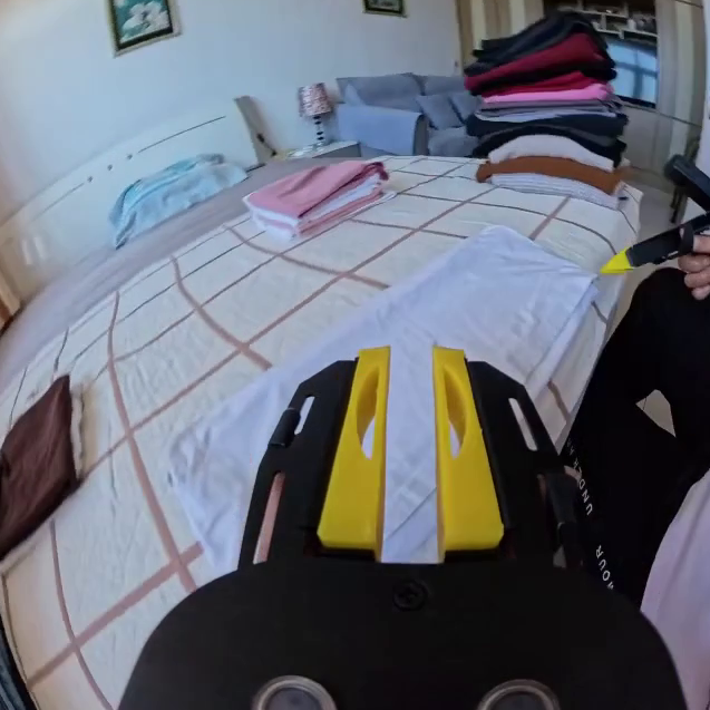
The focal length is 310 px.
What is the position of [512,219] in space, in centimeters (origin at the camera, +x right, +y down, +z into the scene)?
(32.2, -28.8, 56.5)

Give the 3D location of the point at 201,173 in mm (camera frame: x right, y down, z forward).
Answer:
(-952, -1070, 1590)

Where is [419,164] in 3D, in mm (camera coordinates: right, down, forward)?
(223, -713, 1026)

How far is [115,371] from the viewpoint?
0.496 metres

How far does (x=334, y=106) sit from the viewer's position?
2.147 m

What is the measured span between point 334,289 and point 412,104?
2917 mm

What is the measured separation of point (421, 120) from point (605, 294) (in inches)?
79.41

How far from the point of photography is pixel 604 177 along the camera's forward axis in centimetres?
51.4

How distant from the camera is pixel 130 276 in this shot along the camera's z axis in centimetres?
88.7

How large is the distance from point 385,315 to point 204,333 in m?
0.308

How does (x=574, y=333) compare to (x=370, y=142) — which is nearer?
(x=574, y=333)

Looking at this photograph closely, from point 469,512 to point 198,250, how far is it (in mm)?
989

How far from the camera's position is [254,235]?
2.644ft

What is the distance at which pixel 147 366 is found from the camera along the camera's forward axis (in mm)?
479

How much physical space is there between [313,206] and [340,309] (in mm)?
354

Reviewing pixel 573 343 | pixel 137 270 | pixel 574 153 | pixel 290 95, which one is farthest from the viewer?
pixel 290 95

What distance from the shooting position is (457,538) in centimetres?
5.9

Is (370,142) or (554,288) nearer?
(554,288)

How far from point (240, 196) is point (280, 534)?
1541 mm

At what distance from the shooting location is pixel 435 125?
2.365 metres

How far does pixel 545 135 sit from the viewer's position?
549 mm

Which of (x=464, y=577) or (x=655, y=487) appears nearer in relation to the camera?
(x=464, y=577)

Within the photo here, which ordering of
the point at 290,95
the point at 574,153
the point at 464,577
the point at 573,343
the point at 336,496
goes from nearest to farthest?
the point at 464,577 < the point at 336,496 < the point at 573,343 < the point at 574,153 < the point at 290,95
